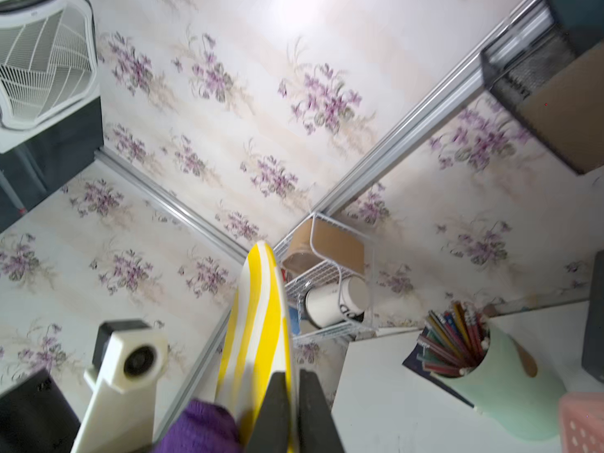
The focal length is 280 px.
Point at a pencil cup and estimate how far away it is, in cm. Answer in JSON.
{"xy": [515, 390], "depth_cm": 35.8}
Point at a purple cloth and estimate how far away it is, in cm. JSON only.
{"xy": [200, 448], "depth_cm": 12.9}
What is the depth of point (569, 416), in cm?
30.9
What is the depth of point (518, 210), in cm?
44.5
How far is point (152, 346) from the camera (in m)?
0.186
